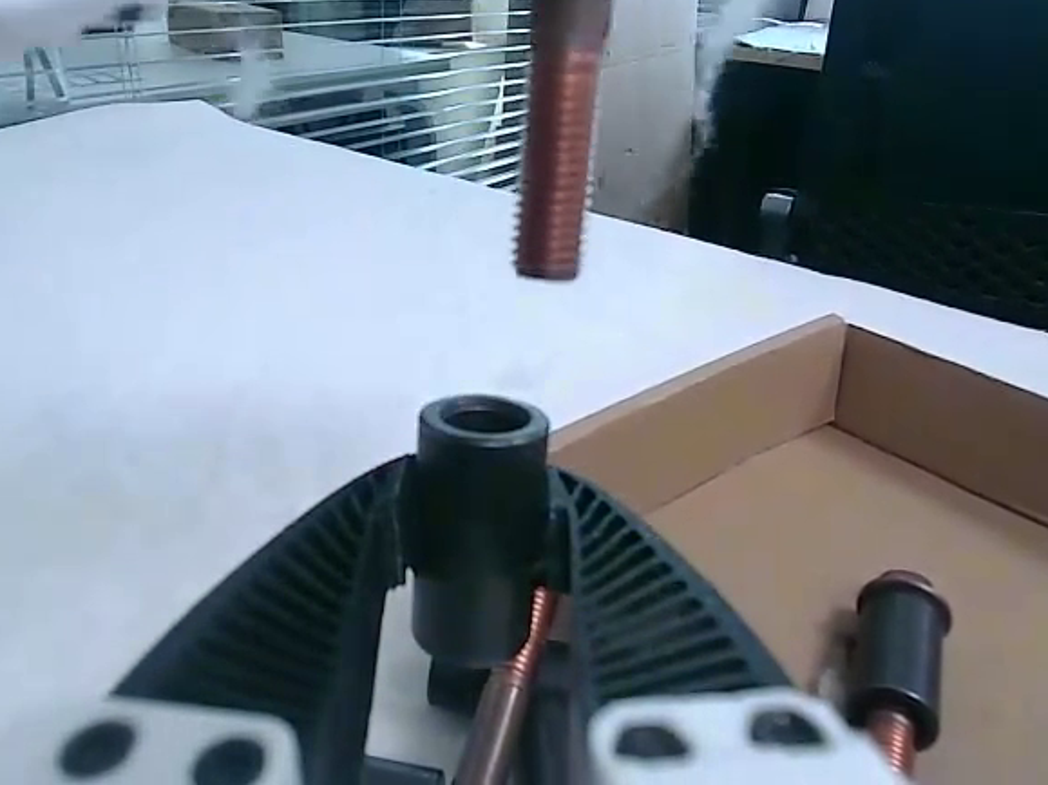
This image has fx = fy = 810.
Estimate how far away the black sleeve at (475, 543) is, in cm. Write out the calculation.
True size ≈ 4.3 cm
Edge pixels: (475, 395), (475, 668)
Size in the image = 668 - 395 = 273 px
Depth = focal length × true size / size in the image = 810 × 4.3 / 273 = 12.8 cm
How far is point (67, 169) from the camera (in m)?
0.513
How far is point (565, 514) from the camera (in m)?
0.120
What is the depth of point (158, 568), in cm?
21.8
